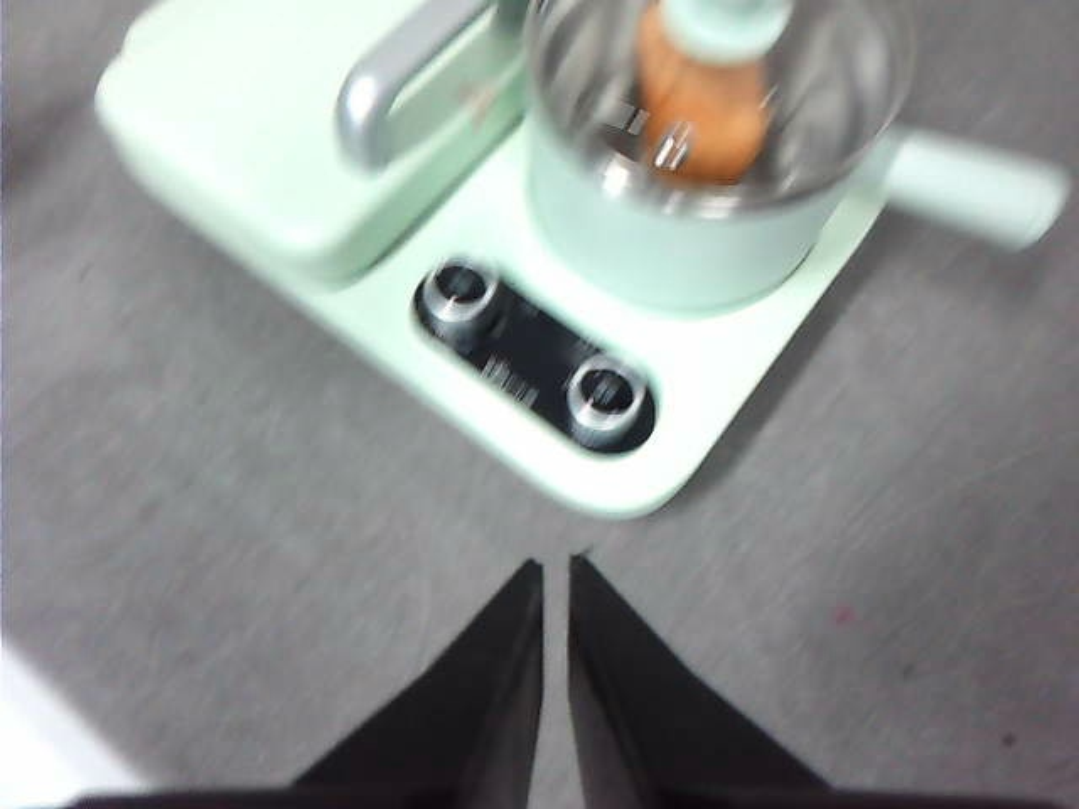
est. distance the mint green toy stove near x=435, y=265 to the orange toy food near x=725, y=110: 14.4 centimeters.
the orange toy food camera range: 31.2 centimeters.
